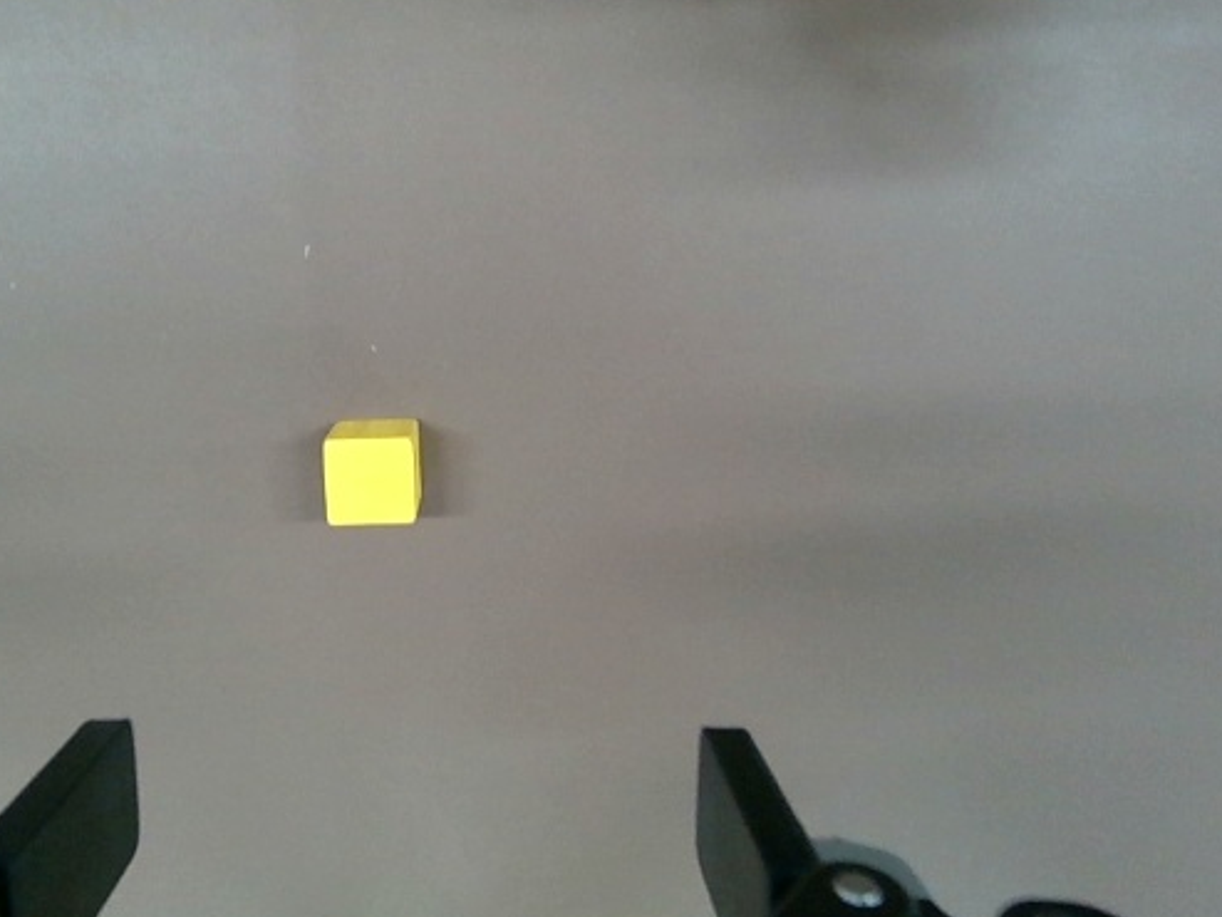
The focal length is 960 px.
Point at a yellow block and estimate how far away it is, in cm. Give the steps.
Pixel: (373, 474)
Opposite edges: (373, 420), (373, 526)
Size in the image = 526 − 420 = 106 px
Actual size ≈ 6.1 cm
Depth = focal length × actual size / size in the image = 960 × 6.1 / 106 = 55.2 cm
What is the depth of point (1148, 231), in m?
0.548
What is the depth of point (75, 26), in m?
0.528
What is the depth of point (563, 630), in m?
0.601
